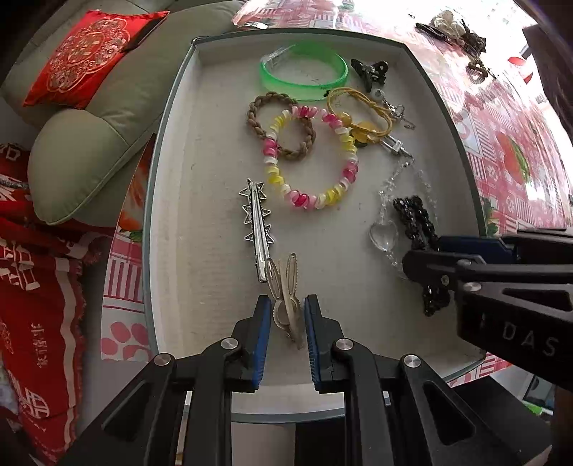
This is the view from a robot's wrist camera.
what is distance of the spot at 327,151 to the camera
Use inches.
about 5.5 in
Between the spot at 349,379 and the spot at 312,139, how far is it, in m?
about 0.140 m
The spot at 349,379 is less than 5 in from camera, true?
yes
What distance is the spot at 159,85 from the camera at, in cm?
about 30.9 cm
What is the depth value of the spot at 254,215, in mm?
about 129 mm
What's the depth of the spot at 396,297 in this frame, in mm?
about 131 mm
